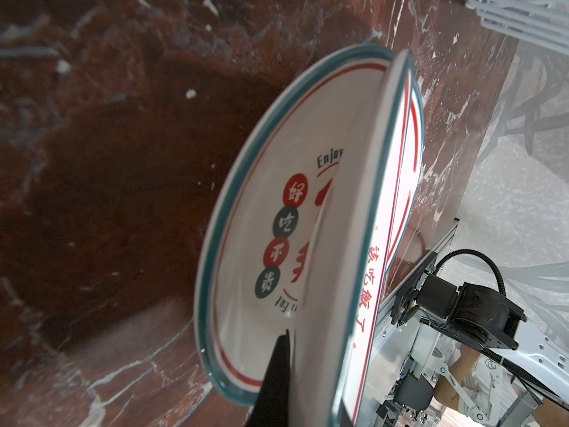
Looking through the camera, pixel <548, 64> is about 471 millimetres away.
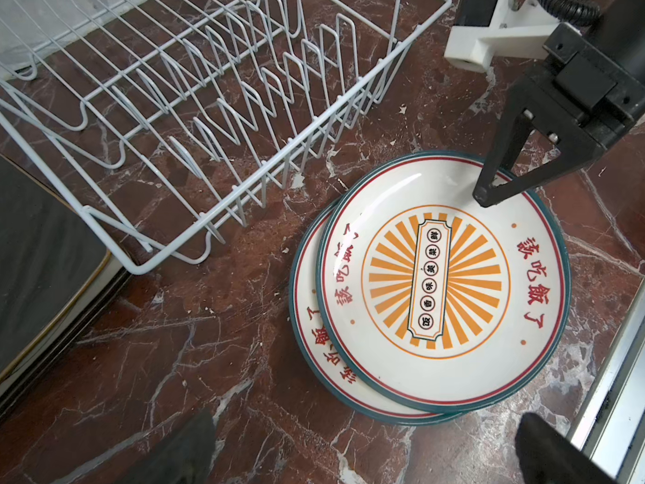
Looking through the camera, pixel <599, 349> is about 248 millimetres away.
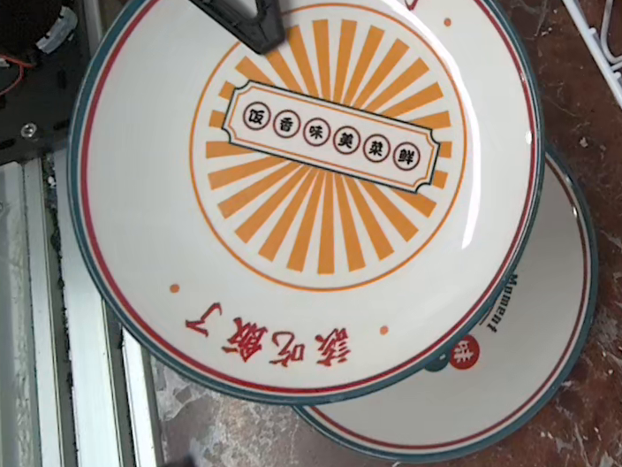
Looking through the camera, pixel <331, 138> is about 291 millimetres away.
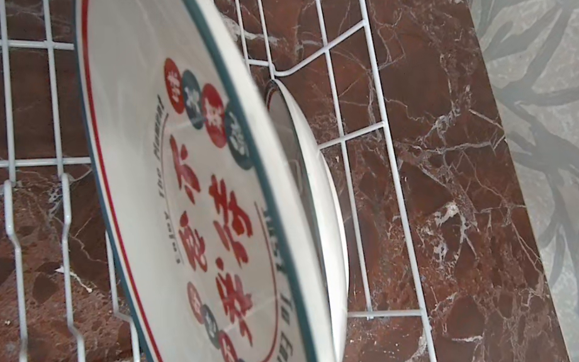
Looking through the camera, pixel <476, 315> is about 526 millimetres away.
